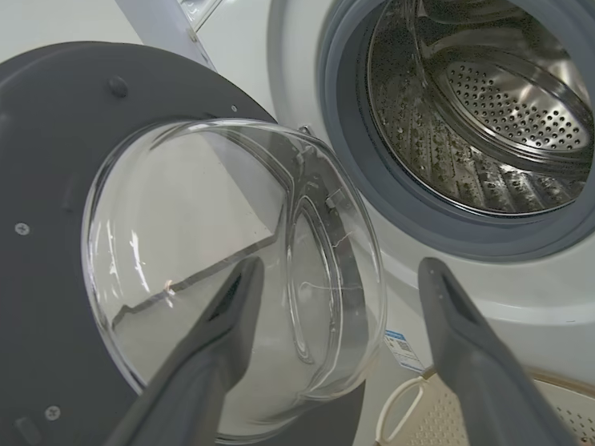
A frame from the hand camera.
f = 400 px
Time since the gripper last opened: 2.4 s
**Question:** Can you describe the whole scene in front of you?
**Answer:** You are looking at a white front-loading washing machine with its round door swung open, showing a clear bowl-shaped window and a shiny perforated metal interior. Two dark gripper fingers reach in from the bottom of the view. A cream-coloured container with small holes sits in the lower right corner.

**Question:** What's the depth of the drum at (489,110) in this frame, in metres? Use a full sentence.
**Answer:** Measured from the camera, the drum at (489,110) is 0.577 metres away.

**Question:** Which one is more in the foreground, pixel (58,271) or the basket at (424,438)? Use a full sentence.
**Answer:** Between the basket at (424,438) and pixel (58,271), the nearer to the camera turns out to be pixel (58,271).

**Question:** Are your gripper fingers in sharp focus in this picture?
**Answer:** No, the gripper fingers look blurry compared with the washing machine behind them.

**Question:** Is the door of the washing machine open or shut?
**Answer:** The washing machine door is open.

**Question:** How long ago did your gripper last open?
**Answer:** Your gripper last opened 2.4 seconds ago.

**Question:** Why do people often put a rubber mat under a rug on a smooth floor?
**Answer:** It stops the rug from sliding when someone steps on it.

